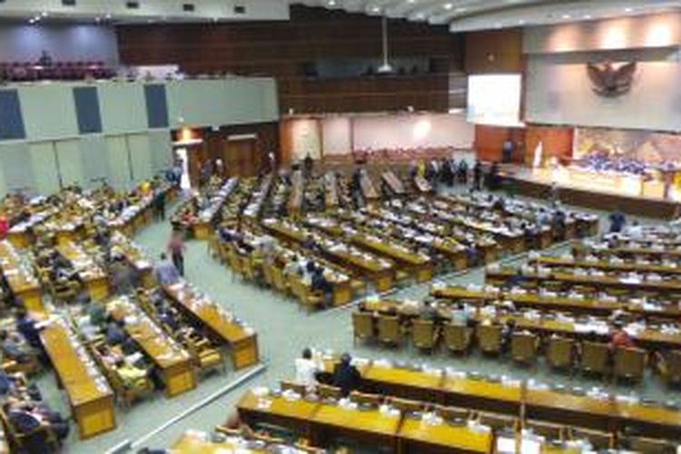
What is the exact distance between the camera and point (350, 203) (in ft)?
83.1

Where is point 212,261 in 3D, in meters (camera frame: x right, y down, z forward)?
(-4.05, 1.07, 19.88)

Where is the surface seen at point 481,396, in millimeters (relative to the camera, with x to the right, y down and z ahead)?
(2146, 2574, 9594)

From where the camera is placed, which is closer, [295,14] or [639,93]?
[639,93]

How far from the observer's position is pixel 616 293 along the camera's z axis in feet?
45.7

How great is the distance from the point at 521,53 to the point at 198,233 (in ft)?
57.7

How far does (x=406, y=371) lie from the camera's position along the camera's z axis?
34.4 feet

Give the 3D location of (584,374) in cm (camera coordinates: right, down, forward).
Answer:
(452, 273, 1170)

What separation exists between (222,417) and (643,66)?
866 inches

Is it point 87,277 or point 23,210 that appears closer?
point 87,277

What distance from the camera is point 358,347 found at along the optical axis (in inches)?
524

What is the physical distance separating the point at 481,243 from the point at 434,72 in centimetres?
1773

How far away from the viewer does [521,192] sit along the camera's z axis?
91.2 feet

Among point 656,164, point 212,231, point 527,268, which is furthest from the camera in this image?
point 656,164

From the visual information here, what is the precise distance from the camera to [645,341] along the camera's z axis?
11.4 meters

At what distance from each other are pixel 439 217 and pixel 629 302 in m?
8.74

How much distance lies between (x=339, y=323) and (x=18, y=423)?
6945mm

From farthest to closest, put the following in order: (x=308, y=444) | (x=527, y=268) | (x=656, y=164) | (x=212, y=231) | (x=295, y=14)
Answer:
(x=295, y=14) → (x=656, y=164) → (x=212, y=231) → (x=527, y=268) → (x=308, y=444)

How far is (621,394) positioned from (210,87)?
83.0ft

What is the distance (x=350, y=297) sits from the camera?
1570 cm

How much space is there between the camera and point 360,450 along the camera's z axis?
955cm

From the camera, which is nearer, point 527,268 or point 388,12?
point 527,268

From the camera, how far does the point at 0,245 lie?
19406 mm
